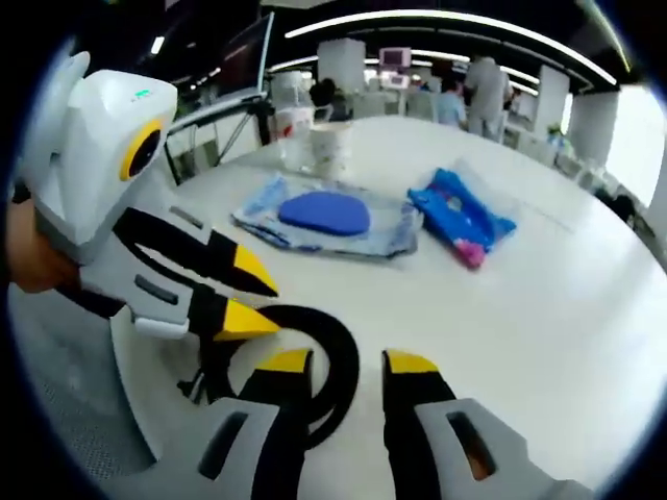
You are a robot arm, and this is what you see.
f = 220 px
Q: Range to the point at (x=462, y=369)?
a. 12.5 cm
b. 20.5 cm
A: a
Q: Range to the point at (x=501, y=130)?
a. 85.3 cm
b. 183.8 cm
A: b
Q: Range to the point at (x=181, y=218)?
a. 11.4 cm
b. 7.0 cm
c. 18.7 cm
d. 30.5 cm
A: a
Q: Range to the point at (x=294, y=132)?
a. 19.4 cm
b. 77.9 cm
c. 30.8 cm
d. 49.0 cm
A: c
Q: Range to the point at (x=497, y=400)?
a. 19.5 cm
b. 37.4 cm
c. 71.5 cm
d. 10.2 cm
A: d
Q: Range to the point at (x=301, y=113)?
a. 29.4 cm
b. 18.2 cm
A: a
